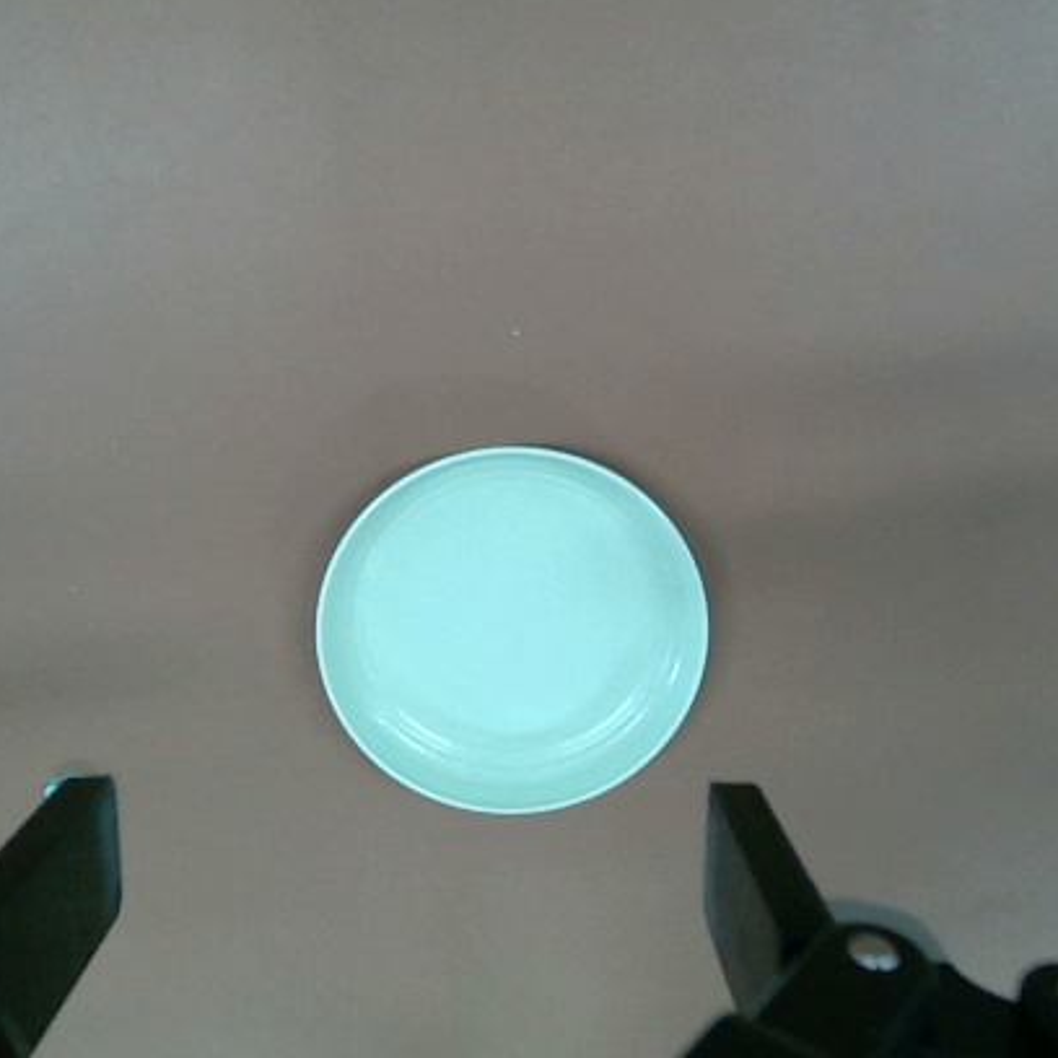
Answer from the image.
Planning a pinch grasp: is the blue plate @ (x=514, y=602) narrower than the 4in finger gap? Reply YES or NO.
NO
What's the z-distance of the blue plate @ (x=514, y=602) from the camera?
approximately 52.5cm
